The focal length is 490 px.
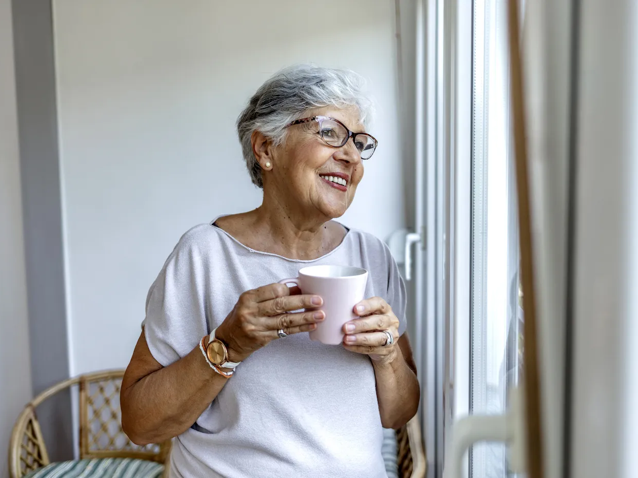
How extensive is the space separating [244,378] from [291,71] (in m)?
0.66

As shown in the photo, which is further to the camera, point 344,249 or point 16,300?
point 16,300

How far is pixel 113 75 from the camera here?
5.94ft

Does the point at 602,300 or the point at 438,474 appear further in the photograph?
the point at 438,474

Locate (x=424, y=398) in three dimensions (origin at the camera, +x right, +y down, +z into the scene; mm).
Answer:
(355, 535, 1644)

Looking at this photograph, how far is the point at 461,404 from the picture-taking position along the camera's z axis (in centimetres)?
100

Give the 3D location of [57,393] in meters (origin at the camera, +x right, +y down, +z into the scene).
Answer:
(-1.02, 0.60, 1.92)

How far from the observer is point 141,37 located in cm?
179

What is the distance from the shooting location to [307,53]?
1.73m

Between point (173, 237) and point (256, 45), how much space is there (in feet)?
2.50

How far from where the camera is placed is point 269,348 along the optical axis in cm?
101

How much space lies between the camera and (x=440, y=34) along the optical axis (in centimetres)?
141

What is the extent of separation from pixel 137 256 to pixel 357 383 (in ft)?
3.81

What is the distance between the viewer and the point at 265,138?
3.53 ft

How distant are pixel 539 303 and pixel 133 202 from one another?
175cm

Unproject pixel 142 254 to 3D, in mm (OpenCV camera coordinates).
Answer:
(-667, 58, 1862)

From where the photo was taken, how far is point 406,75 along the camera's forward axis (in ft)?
5.69

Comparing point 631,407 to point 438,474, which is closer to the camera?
point 631,407

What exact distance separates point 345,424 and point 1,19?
186 centimetres

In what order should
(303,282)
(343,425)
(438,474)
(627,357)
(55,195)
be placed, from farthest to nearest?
(55,195) > (438,474) > (343,425) > (303,282) > (627,357)

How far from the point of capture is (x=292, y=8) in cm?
173

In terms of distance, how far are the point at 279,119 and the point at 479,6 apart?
46cm

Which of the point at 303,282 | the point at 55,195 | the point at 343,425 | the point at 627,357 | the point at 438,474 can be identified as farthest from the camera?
the point at 55,195
